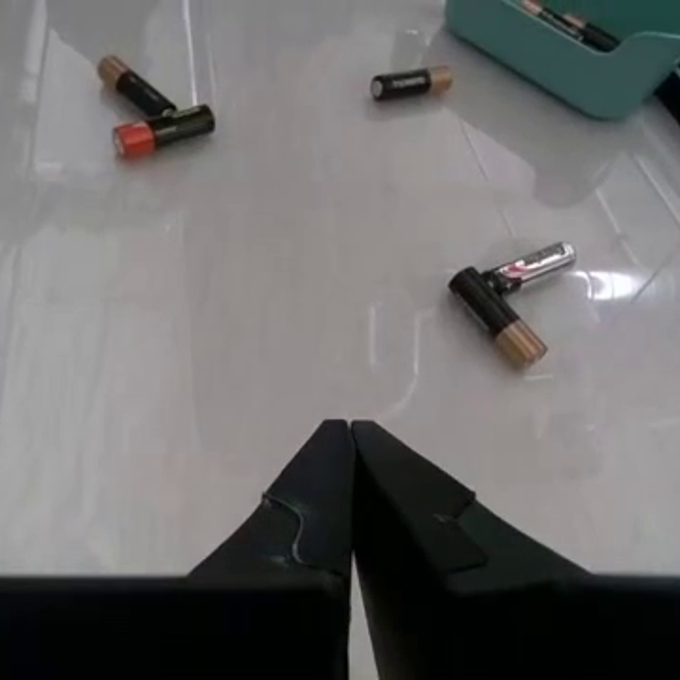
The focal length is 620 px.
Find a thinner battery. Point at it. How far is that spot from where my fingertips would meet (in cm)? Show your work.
Where the fingertips would meet: pixel (346, 448), depth ≈ 10.9 cm
Thinner battery: pixel (161, 131), depth ≈ 28.8 cm
Ahead = object depth - fingertip depth = 28.8 - 10.9 = 17.9 cm
Right of the fingertips ≈ -7.0 cm
Down from the fingertips ≈ -11.9 cm
Total distance = √(ahead² + right² + down²) = √(17.9² + (-7.0)² + (-11.9)²) = 22.6 cm
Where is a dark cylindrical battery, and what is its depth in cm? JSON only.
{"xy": [123, 82], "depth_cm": 30.4}
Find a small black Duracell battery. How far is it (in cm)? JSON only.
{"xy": [391, 85], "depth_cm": 34.2}
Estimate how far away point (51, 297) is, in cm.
24.0
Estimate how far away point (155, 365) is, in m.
0.230
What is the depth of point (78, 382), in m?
0.221
